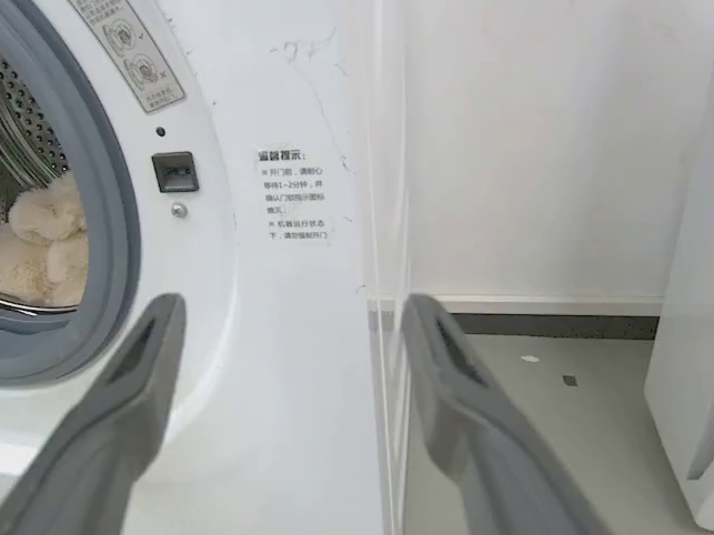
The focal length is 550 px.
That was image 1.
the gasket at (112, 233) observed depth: 307 mm
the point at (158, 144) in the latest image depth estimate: 279 mm
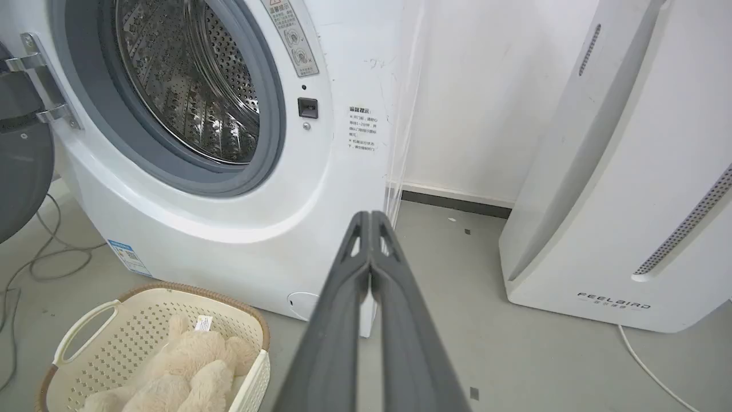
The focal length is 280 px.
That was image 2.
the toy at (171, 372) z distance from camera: 406 mm
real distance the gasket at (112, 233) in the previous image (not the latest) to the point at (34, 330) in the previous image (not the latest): 215 mm
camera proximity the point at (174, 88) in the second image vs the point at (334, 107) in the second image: The point at (334, 107) in the second image
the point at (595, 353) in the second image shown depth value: 579 mm
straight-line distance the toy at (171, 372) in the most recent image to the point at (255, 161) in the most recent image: 339 mm
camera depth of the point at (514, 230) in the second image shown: 678 mm
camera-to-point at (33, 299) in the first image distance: 487 mm
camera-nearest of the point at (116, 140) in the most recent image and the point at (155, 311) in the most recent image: The point at (116, 140) in the most recent image
